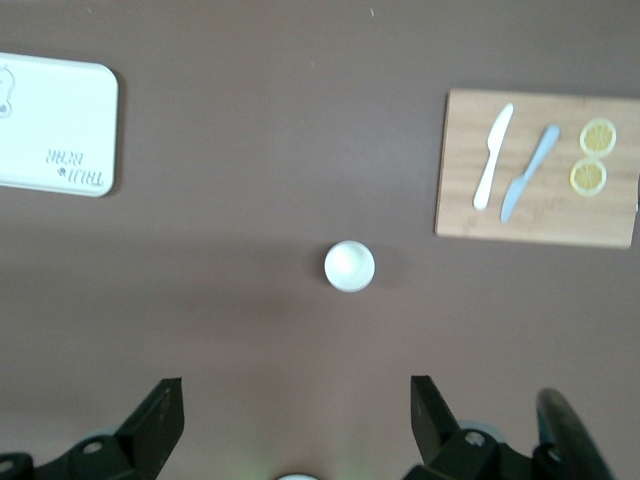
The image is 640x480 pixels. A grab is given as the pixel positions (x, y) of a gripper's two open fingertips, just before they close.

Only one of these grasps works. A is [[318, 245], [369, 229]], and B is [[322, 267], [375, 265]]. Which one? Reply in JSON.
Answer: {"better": "B", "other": "slips"}

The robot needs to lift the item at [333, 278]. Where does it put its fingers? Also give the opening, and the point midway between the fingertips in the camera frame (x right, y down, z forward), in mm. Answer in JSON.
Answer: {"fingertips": [[322, 267], [375, 257]], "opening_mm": 90, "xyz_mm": [44, 35, 648]}

